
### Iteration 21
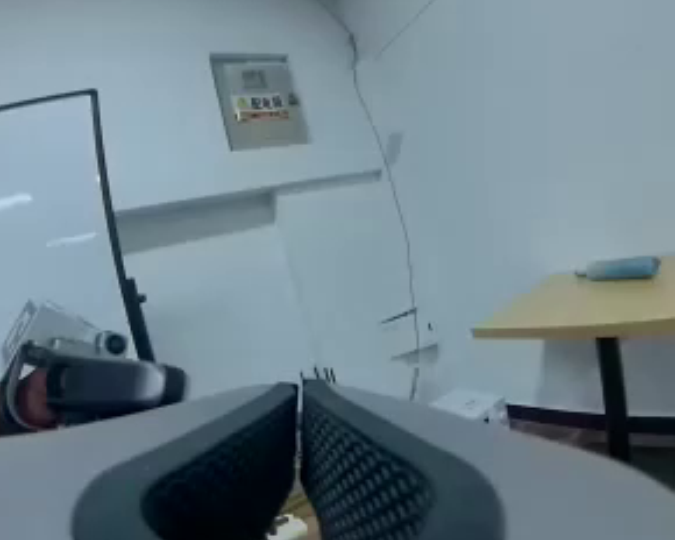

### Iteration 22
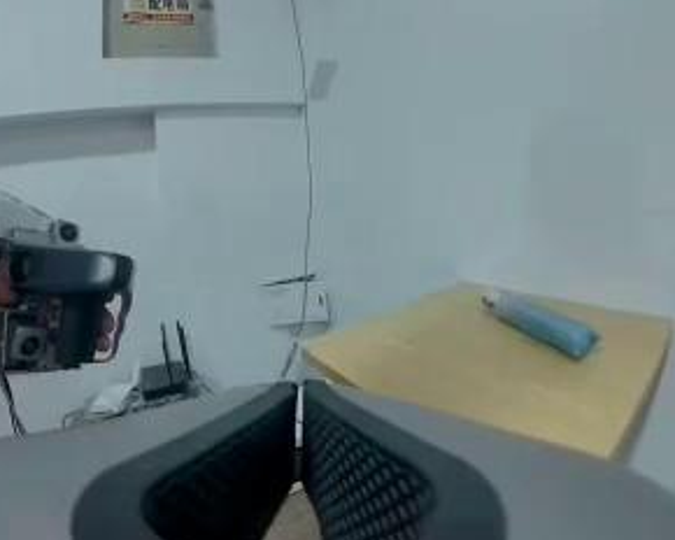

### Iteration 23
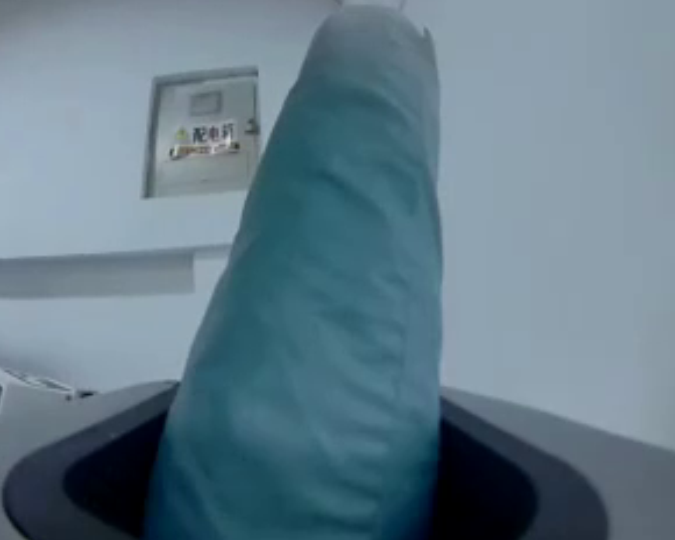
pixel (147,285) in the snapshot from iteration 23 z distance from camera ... 4.2 ft
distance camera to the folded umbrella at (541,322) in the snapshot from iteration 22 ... 2.3 ft
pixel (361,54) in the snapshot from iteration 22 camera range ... 4.1 ft
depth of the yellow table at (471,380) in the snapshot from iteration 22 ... 2.0 ft
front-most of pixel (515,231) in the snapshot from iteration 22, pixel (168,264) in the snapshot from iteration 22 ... pixel (515,231) in the snapshot from iteration 22
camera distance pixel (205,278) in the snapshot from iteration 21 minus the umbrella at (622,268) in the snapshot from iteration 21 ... 1.9 ft
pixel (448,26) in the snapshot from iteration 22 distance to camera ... 3.0 ft
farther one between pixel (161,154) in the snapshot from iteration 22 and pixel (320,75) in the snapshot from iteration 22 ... pixel (320,75) in the snapshot from iteration 22
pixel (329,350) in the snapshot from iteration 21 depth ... 5.6 ft
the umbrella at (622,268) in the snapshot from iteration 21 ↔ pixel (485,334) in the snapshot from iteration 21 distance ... 1.6 ft
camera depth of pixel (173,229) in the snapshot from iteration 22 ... 4.3 ft
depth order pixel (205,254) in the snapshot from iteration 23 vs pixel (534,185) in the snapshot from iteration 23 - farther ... pixel (205,254) in the snapshot from iteration 23
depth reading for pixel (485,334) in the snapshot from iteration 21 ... 3.4 ft
